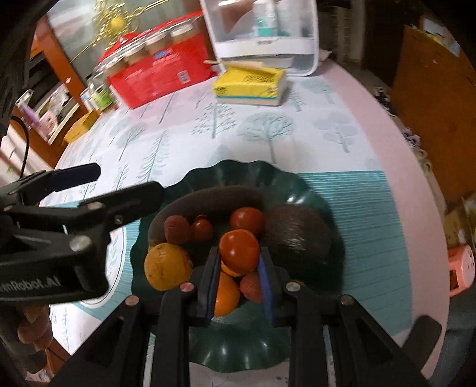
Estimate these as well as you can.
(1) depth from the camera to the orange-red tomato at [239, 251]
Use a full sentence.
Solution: The camera sees the orange-red tomato at [239, 251] at a depth of 104 mm.
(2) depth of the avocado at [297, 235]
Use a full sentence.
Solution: The camera sees the avocado at [297, 235] at a depth of 141 mm.
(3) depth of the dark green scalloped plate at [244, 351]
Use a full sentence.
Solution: The camera sees the dark green scalloped plate at [244, 351] at a depth of 132 mm.
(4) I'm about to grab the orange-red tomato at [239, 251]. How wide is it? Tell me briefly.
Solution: In reality, the orange-red tomato at [239, 251] is 24 mm wide.
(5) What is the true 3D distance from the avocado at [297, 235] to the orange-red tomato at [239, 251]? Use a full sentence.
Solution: In the real scene, the avocado at [297, 235] and the orange-red tomato at [239, 251] are separated by 60 mm, point to point.
